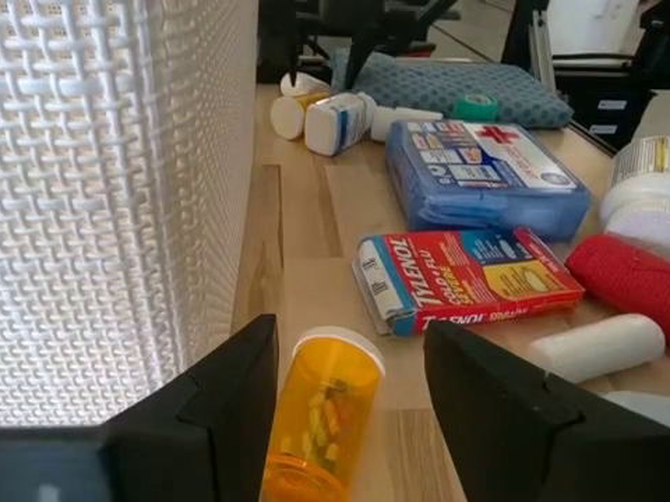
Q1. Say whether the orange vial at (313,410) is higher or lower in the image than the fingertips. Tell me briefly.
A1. The orange vial at (313,410) is lower in the image.

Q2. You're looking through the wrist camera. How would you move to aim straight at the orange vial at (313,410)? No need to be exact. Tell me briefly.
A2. Shift it 0.01 m to the left and 0.09 m down.

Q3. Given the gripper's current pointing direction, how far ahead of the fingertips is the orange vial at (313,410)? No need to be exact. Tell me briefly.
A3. It's 0.08 m.

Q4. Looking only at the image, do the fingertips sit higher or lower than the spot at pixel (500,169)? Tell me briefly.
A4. The fingertips are lower in the image.

